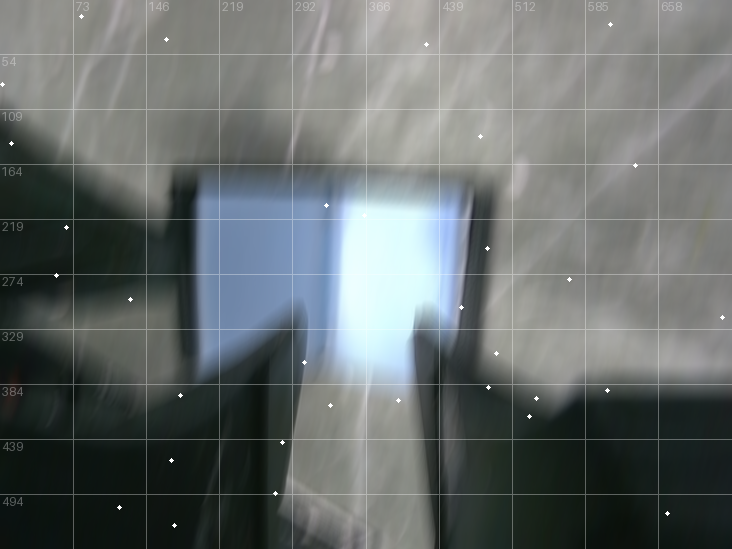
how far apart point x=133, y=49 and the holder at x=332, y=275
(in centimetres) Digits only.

19.1

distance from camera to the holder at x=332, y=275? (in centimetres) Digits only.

23.4

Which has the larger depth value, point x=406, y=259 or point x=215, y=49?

point x=215, y=49

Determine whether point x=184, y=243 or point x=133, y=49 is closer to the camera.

point x=184, y=243

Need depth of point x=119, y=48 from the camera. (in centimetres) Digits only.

27.7

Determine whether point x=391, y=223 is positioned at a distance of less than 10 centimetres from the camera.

No.

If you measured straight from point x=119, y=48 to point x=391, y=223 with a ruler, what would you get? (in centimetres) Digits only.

21.2

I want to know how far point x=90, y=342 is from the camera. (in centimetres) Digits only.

33.7

